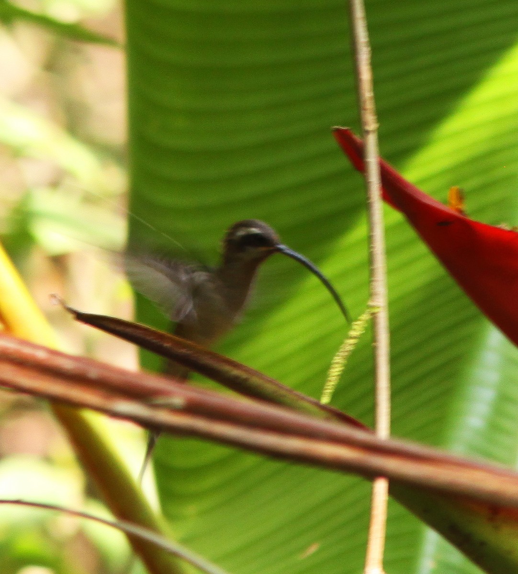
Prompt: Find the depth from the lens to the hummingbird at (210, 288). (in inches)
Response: around 17in

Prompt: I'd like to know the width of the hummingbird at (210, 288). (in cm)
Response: around 4cm

